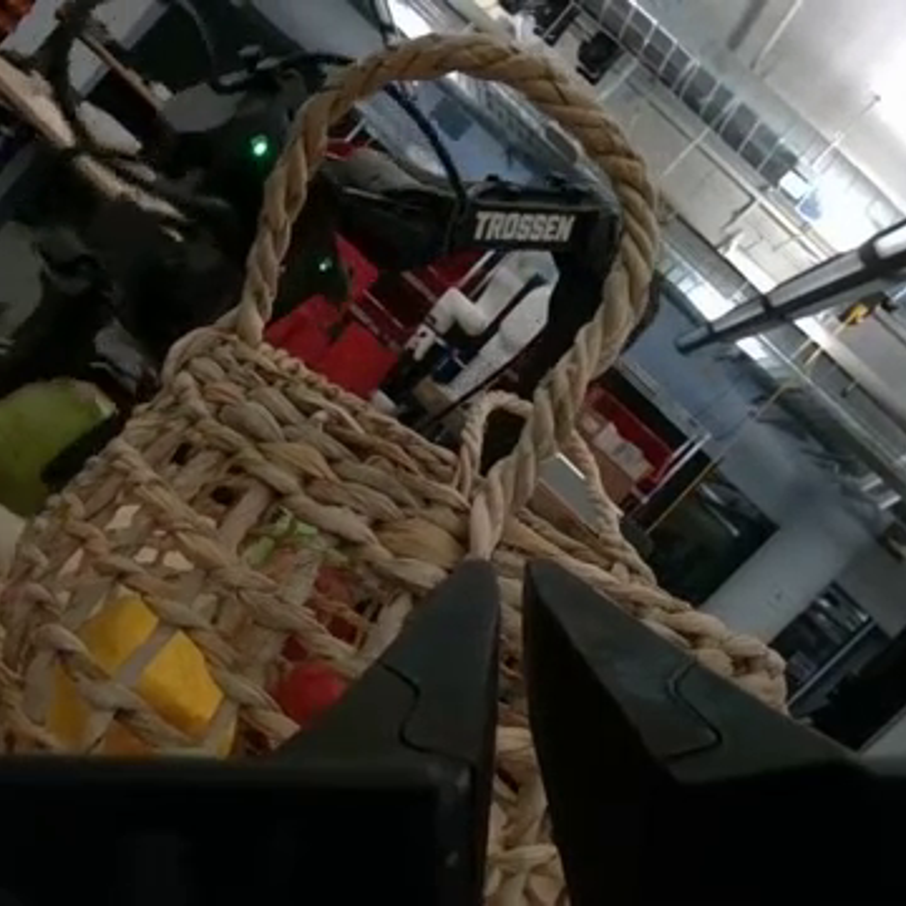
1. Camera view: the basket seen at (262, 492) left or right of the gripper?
Left
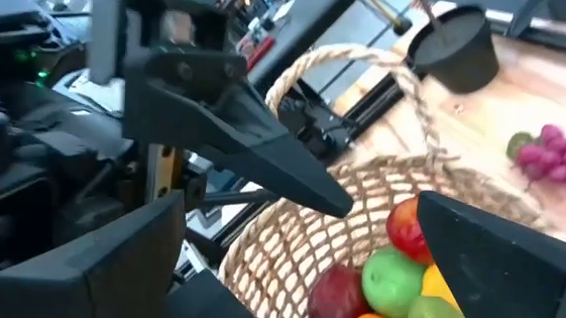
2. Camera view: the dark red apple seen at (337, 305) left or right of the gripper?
Right
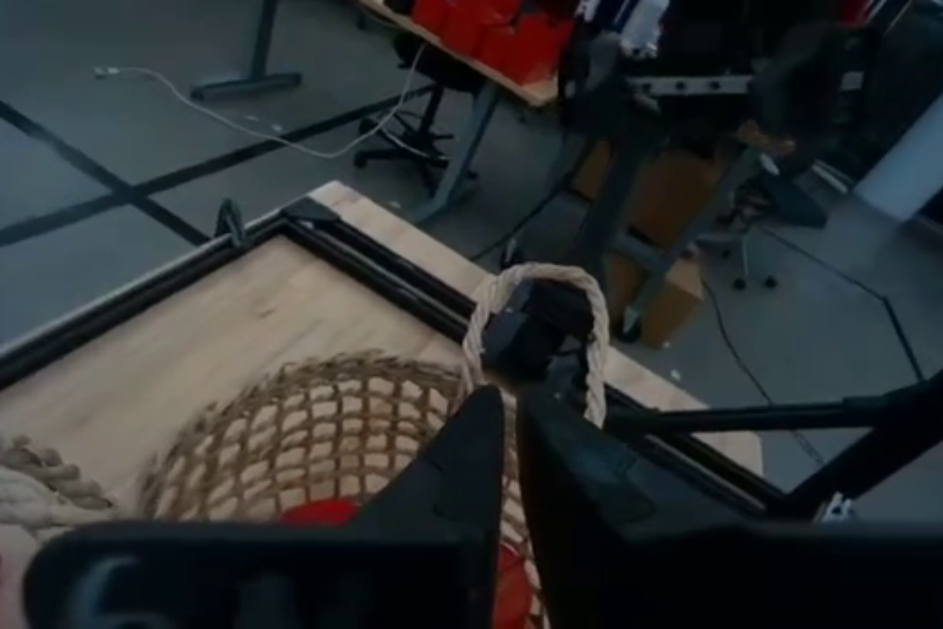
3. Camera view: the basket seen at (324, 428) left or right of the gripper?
Left
